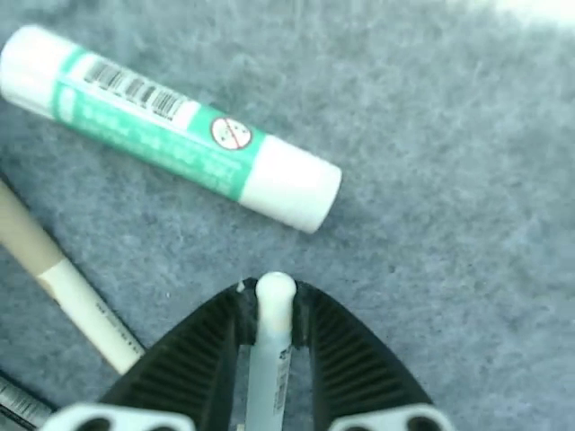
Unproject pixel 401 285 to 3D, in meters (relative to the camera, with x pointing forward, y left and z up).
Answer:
(0.130, -0.033, -0.022)

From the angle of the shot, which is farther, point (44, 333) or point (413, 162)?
point (44, 333)

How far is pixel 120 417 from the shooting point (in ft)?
0.23

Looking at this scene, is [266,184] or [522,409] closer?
[266,184]

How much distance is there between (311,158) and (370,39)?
0.108ft

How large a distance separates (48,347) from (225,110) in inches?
4.28

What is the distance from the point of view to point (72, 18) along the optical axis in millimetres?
101

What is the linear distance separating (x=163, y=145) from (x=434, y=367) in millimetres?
116

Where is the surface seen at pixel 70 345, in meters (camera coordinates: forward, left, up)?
(0.144, 0.081, -0.046)

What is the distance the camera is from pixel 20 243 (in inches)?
4.66

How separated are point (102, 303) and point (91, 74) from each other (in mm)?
75

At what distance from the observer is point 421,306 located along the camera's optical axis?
0.435 feet

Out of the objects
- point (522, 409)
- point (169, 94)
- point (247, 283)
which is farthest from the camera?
point (522, 409)

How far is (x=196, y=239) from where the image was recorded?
12.5cm

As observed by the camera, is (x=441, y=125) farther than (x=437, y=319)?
No

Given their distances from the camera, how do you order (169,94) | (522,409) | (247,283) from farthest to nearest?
(522,409) > (247,283) > (169,94)

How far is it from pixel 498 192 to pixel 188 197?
9.0 cm

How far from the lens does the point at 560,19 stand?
98 millimetres

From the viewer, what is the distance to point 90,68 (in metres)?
0.09

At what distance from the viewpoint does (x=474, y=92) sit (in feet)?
0.35

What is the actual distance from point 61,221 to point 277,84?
0.08 m

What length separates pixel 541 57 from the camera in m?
0.10

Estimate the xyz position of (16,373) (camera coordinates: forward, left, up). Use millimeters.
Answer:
(151, 105, -59)
